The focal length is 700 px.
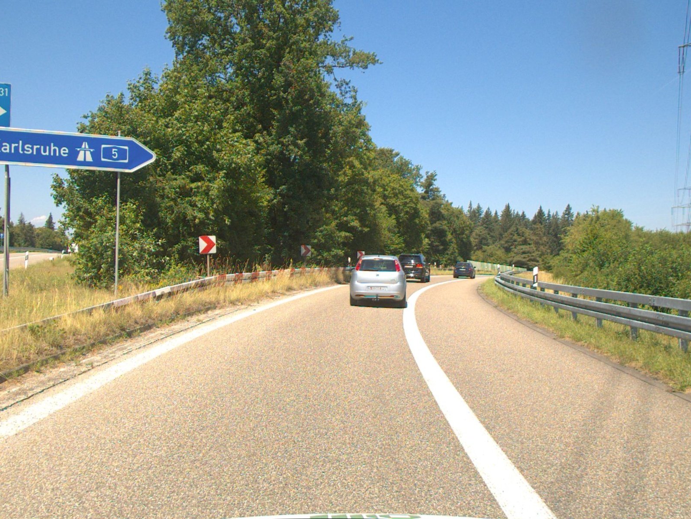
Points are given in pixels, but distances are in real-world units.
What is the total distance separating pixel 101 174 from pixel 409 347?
13274mm

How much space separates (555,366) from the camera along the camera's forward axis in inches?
384

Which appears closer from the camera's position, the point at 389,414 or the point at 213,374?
the point at 389,414

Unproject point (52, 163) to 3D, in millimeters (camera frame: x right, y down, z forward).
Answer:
(-7143, -2222, 16799)

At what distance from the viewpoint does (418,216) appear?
80.1 metres

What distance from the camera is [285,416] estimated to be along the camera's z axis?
20.7 feet

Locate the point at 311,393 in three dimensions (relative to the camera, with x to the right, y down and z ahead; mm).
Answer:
(-360, 1346, 7357)

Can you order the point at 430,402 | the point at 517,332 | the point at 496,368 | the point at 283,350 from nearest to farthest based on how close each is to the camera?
the point at 430,402, the point at 496,368, the point at 283,350, the point at 517,332

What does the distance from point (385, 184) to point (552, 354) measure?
69004 millimetres

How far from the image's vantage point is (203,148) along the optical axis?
26329mm

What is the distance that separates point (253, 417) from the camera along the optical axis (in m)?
6.26

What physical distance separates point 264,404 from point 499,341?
6664mm

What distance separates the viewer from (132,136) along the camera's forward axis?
21.1 meters

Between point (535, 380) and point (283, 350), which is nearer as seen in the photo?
point (535, 380)

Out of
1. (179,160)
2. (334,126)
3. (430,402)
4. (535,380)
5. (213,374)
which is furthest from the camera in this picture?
(334,126)

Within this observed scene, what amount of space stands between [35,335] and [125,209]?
12685mm

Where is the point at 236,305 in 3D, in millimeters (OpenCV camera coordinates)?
(-2802, 1115, 17890)

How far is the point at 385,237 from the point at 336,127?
132ft

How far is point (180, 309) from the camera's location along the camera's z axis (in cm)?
1460

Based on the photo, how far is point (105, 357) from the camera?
29.8 feet

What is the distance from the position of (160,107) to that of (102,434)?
72.2 ft

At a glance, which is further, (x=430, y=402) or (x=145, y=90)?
(x=145, y=90)

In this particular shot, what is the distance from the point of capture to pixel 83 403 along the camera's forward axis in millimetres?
6493
